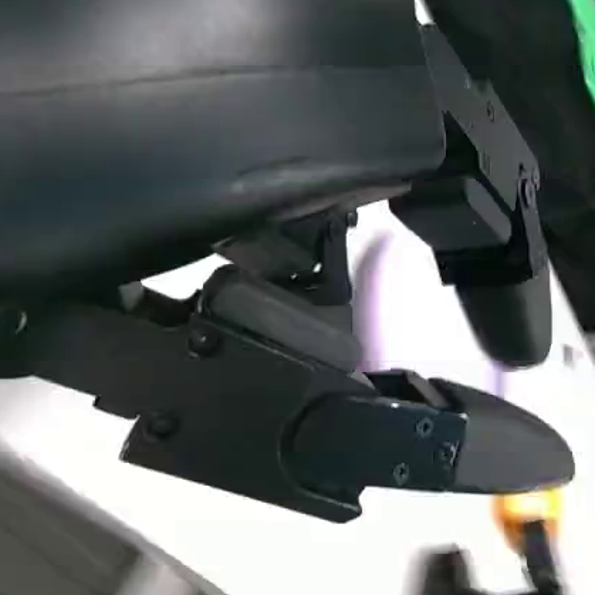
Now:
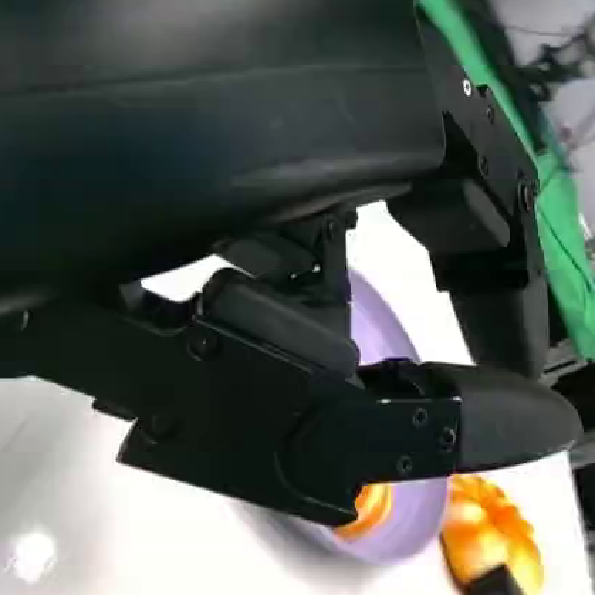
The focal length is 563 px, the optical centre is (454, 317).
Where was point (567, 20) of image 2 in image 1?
out of view
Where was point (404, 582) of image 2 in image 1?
[456, 504]
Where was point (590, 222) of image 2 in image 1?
out of view
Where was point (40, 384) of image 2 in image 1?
hidden
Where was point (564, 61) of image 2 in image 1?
out of view
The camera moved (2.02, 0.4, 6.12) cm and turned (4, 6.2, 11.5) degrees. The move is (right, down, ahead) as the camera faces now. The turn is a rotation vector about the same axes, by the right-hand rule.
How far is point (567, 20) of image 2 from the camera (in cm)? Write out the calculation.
Match in image 1: out of view, so can't triangulate
Estimated depth ~ 178.1 cm
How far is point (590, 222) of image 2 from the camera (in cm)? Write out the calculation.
Match in image 1: out of view, so can't triangulate
Estimated depth ~ 216.1 cm
